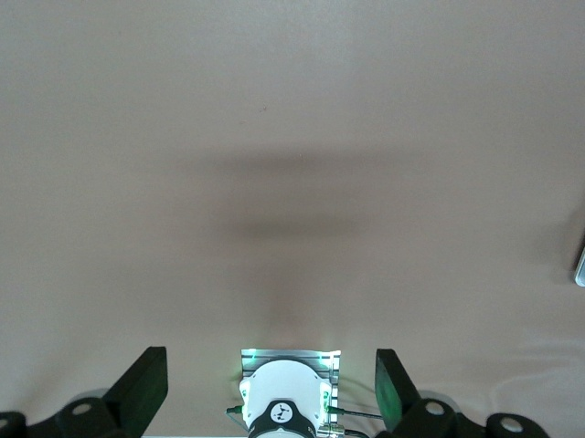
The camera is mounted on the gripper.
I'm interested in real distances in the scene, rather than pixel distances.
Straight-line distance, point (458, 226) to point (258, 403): 47 cm.
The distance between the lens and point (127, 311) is 66 cm.
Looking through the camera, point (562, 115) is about 51 cm away.
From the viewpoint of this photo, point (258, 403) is 64 cm away.
